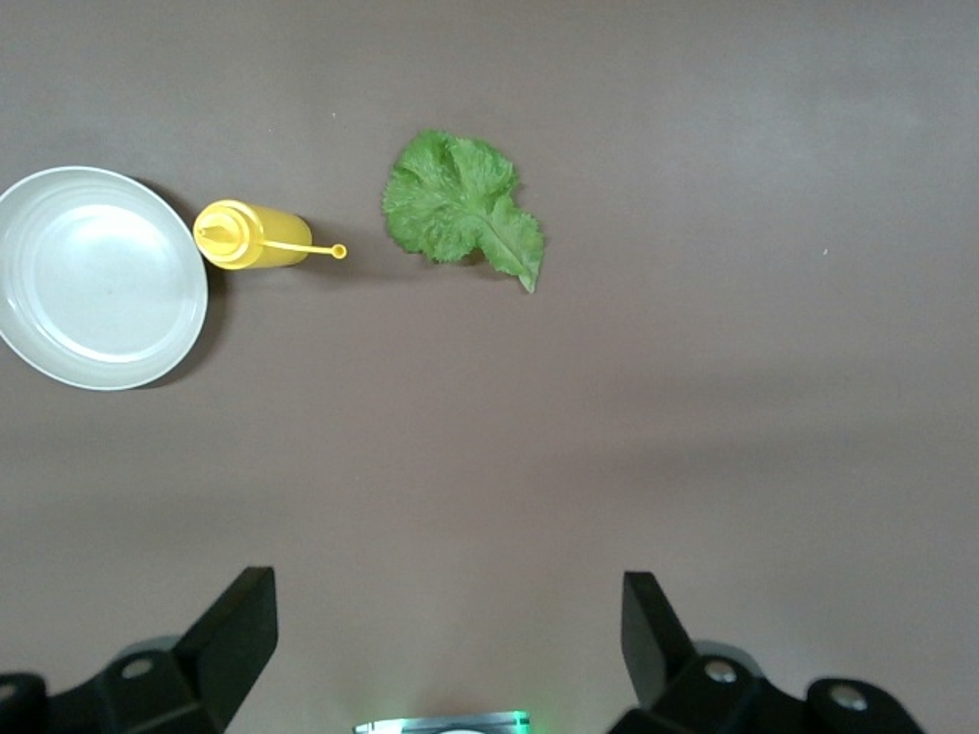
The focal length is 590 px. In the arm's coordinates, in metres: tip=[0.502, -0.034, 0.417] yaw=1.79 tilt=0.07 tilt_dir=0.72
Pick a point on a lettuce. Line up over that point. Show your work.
Lettuce: at (447, 205)
Spot straight below the gripper: (463, 356)
Offset right in the picture ≈ -0.012 m
Offset up in the picture ≈ 0.140 m
Picture right, in the arm's axes = (cos(yaw), sin(yaw)) = (cos(1.79), sin(1.79)) = (-0.217, 0.976)
Picture up, in the arm's axes = (-sin(yaw), cos(yaw)) = (-0.976, -0.217)
Move = offset right × picture right + offset up × picture up = -0.012 × (-0.217, 0.976) + 0.140 × (-0.976, -0.217) = (-0.134, -0.042) m
Target = tip + move = (0.502, -0.034) + (-0.134, -0.042) = (0.368, -0.076) m
Distance to move = √((-0.134)² + (-0.042)²) = 0.140 m
Lined up before moving (within 0.02 m)? 0.140 ≥ 0.02, so no
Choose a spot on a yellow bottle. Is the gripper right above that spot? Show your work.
Yellow bottle: at (239, 236)
Spot straight below the gripper: (463, 356)
Offset right in the picture ≈ -0.149 m
Offset up in the picture ≈ 0.109 m
Picture right, in the arm's axes = (cos(yaw), sin(yaw)) = (cos(1.79), sin(1.79)) = (-0.217, 0.976)
Picture up, in the arm's axes = (-sin(yaw), cos(yaw)) = (-0.976, -0.217)
Move = offset right × picture right + offset up × picture up = -0.149 × (-0.217, 0.976) + 0.109 × (-0.976, -0.217) = (-0.074, -0.169) m
Target = tip + move = (0.502, -0.034) + (-0.074, -0.169) = (0.428, -0.203) m
Distance to move = √((-0.074)² + (-0.169)²) = 0.184 m
Lined up (within 0.02 m)? 0.184 ≥ 0.02, so no
